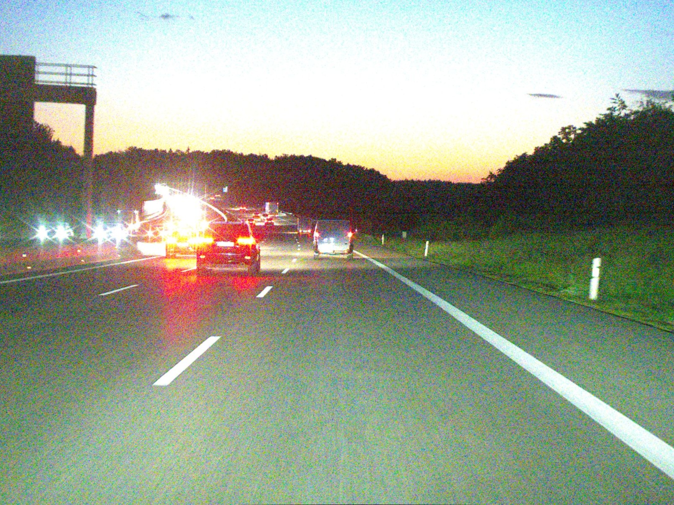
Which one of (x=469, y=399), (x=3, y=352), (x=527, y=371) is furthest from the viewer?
(x=3, y=352)

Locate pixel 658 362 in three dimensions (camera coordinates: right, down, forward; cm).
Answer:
(375, 127, 1678)

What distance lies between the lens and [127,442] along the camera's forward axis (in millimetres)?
10123

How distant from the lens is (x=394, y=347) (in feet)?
59.8

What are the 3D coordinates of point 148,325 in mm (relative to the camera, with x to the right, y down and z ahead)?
(-2831, 1092, 21700)

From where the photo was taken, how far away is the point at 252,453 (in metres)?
9.65

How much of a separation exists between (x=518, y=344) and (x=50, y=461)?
34.6ft

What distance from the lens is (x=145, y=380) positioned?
557 inches

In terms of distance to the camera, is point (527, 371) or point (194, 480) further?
point (527, 371)

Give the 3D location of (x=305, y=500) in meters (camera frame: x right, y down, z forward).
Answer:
(-0.18, 1.38, 8.10)

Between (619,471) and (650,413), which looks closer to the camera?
(619,471)

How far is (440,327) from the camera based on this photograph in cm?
2217

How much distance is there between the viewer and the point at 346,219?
69.8 m

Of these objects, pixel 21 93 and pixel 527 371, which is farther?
pixel 21 93

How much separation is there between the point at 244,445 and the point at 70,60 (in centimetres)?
5722

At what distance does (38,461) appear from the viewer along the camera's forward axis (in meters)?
9.29

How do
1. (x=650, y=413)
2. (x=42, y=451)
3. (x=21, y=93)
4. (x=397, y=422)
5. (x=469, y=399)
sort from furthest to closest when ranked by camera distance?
(x=21, y=93)
(x=469, y=399)
(x=650, y=413)
(x=397, y=422)
(x=42, y=451)

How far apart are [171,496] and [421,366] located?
796cm

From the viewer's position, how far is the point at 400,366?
51.7 feet

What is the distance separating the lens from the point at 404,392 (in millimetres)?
13343

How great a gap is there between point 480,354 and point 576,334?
387 centimetres

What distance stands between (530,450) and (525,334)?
36.0 ft

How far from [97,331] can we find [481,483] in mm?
12443
